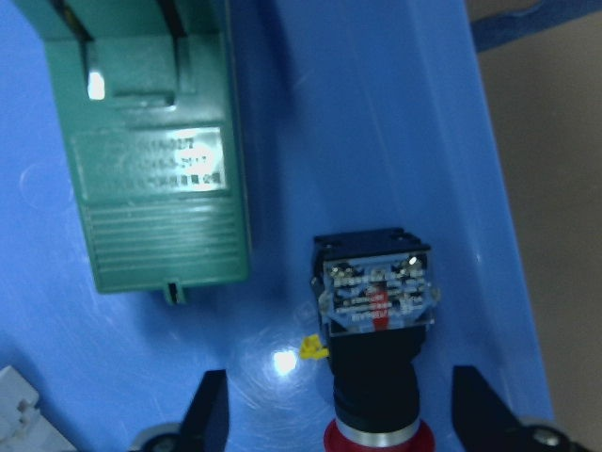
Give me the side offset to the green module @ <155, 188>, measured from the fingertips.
left: 5 cm
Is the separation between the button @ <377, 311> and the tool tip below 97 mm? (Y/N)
Y
